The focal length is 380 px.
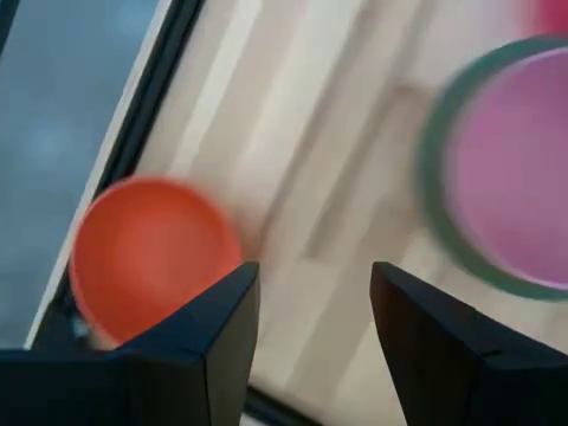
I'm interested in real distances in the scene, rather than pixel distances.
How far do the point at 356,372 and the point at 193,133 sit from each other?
0.27 meters

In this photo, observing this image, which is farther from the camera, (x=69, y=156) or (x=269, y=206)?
(x=69, y=156)

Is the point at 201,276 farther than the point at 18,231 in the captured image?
No

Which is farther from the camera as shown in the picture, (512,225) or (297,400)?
(297,400)

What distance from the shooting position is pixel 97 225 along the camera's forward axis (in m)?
0.33

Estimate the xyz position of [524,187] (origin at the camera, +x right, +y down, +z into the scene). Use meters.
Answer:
(0.157, -0.017, 0.250)

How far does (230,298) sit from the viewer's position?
0.08 m

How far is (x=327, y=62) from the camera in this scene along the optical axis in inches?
13.49

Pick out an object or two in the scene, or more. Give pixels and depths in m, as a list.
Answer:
- coral bowl (150, 253): 0.370 m

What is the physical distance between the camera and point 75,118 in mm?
1304

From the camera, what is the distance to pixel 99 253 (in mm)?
342

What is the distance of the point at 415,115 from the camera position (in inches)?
13.18

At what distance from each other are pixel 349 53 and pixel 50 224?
4.426 feet

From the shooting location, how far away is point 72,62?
50.86 inches

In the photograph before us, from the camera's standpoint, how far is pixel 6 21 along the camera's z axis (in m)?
1.33

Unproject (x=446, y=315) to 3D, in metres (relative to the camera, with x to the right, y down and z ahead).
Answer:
(0.031, 0.019, 0.072)

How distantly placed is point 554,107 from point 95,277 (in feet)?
1.21
